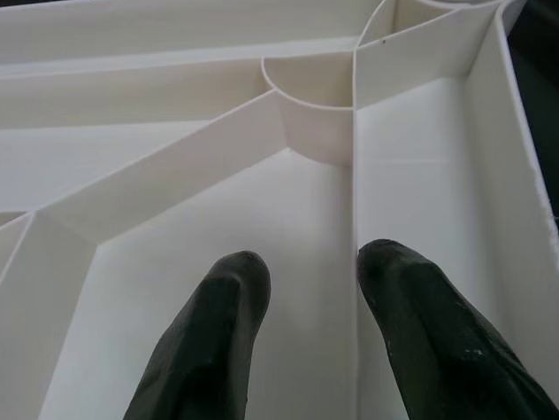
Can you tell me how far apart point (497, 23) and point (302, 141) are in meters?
0.088

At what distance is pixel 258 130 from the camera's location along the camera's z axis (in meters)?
0.159

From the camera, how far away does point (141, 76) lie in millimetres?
170

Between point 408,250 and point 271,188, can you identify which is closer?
point 408,250

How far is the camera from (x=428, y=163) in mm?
152

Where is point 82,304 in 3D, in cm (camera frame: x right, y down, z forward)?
(-8.8, 4.2, 15.9)

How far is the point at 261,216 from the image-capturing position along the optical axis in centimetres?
15.9

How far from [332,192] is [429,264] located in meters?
0.079

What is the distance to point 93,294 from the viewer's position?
0.526 ft

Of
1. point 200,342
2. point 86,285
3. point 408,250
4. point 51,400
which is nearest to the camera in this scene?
point 200,342

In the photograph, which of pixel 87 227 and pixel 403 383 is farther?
pixel 87 227

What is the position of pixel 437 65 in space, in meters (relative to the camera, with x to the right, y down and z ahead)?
(0.072, -0.066, 0.160)

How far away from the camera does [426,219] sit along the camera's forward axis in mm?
141

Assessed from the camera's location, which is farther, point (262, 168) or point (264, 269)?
point (262, 168)

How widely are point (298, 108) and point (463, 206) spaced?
0.251 feet

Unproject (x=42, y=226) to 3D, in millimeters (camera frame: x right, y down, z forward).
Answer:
(-100, 7, 149)

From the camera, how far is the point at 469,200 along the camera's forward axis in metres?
0.139

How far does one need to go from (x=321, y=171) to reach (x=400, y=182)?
0.113 ft

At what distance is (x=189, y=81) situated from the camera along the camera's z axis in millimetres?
167

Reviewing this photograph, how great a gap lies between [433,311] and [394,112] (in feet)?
0.393

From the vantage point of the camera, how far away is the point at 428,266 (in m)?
0.076

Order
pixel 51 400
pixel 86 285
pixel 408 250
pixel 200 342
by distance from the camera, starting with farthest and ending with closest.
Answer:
pixel 86 285 → pixel 51 400 → pixel 408 250 → pixel 200 342

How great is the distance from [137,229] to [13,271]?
5.0 centimetres
